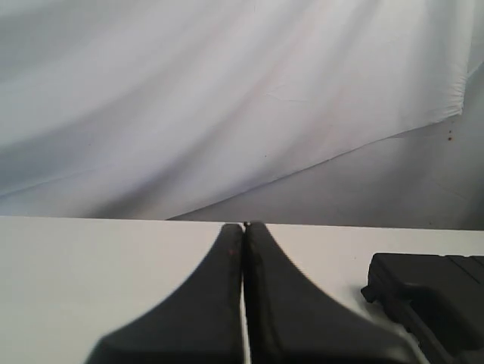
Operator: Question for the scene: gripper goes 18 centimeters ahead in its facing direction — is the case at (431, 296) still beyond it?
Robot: yes
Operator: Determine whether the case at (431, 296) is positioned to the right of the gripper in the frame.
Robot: yes
